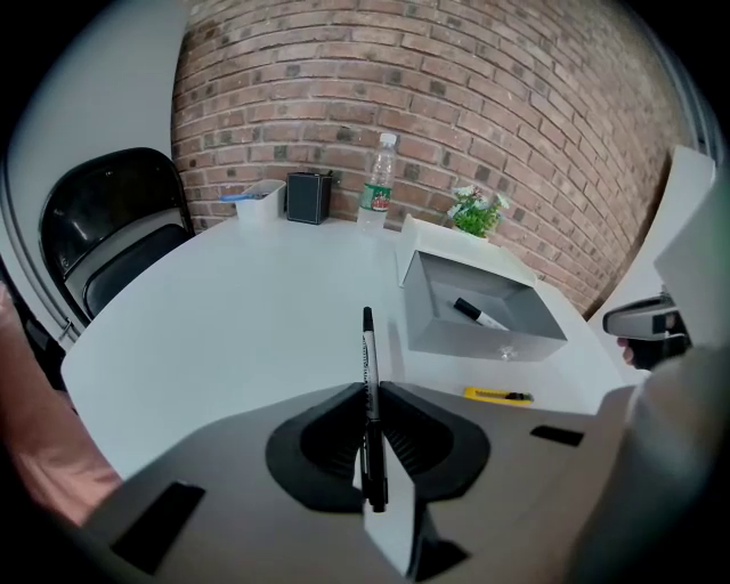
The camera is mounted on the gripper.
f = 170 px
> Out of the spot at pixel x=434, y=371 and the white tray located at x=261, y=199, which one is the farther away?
The white tray located at x=261, y=199
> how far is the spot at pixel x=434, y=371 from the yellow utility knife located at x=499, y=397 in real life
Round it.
About 8 centimeters
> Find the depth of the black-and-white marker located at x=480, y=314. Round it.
About 22 centimeters
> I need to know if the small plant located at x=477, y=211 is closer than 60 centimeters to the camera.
Yes
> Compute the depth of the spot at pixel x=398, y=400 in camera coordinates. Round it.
About 8 centimeters
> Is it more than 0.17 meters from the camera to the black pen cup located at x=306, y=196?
Yes
